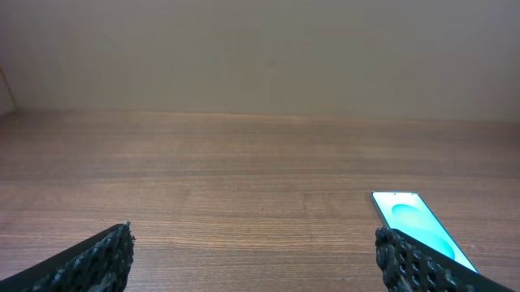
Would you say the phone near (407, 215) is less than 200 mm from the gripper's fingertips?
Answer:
No
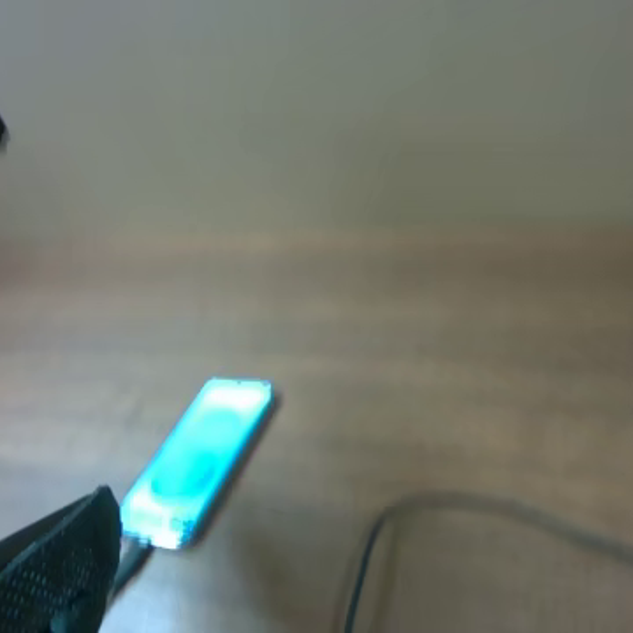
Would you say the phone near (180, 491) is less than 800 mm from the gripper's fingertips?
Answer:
Yes
